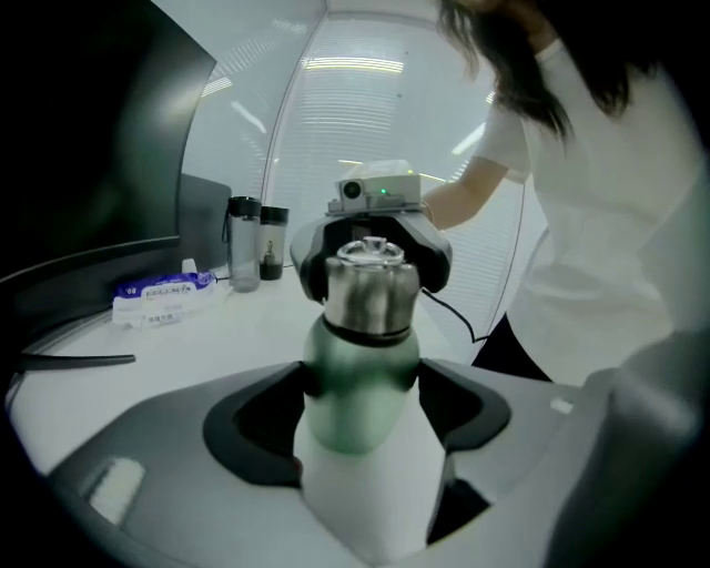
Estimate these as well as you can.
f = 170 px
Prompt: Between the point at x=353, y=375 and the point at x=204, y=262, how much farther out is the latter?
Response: Approximately 27.2 centimetres.

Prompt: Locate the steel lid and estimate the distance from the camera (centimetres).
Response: x=373, y=292, 7.4 centimetres

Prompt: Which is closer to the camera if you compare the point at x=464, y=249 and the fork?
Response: No fork visible.

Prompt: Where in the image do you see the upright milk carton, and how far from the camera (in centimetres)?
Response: No upright milk carton visible.

